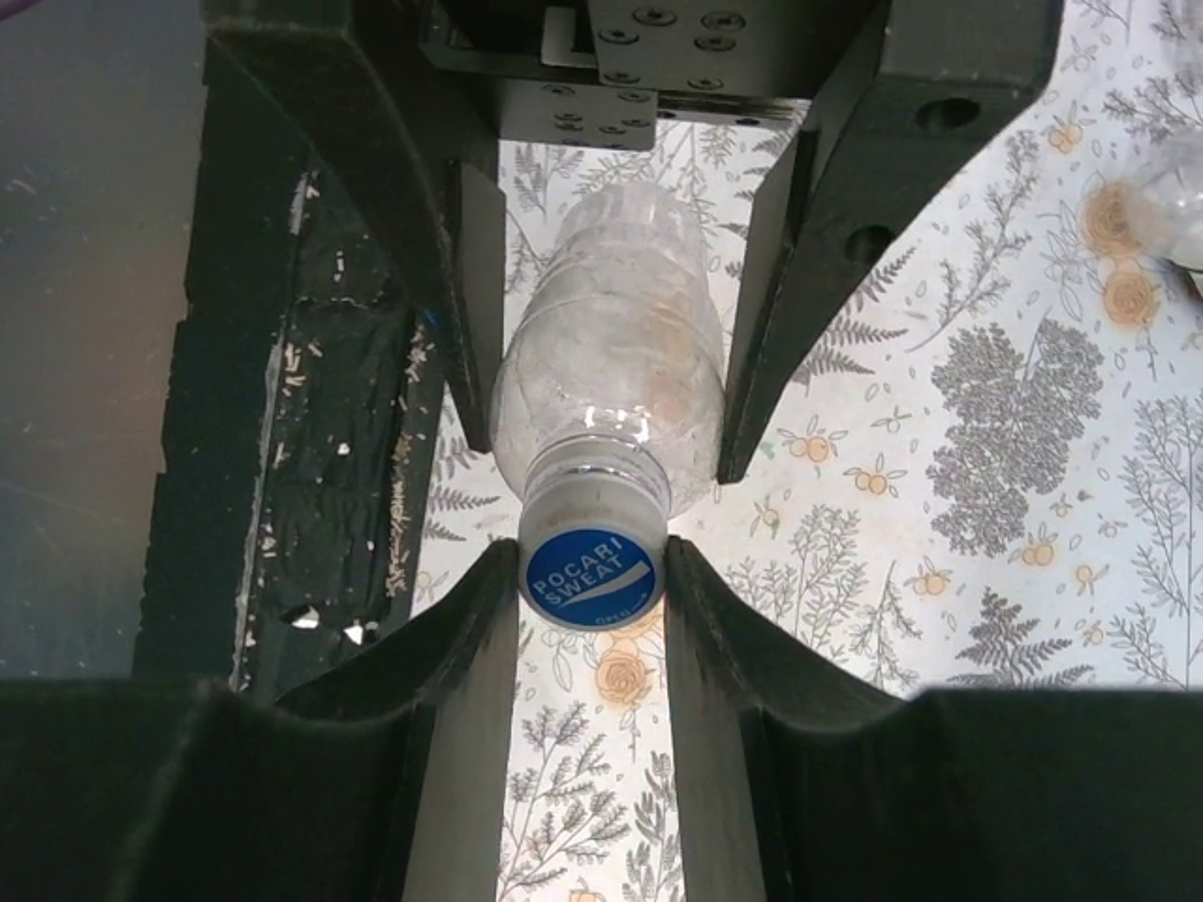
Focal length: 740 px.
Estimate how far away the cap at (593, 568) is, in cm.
14.9
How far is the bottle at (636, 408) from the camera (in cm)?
17.4
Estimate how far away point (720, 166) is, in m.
0.38
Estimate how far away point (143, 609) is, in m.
0.39
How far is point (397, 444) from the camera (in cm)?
39.1
